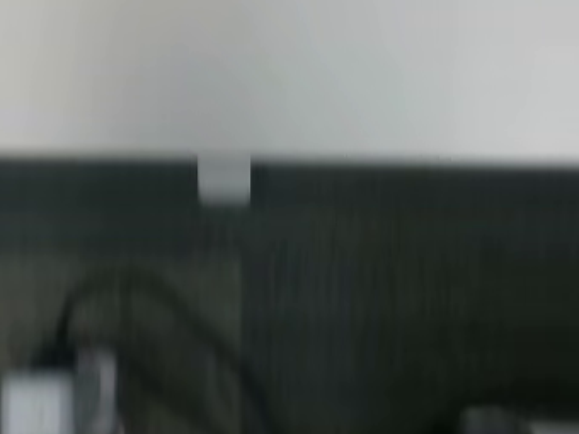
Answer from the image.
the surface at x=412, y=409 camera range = 0.750 meters.
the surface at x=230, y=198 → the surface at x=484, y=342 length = 0.235 meters.
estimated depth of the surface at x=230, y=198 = 0.852 meters.
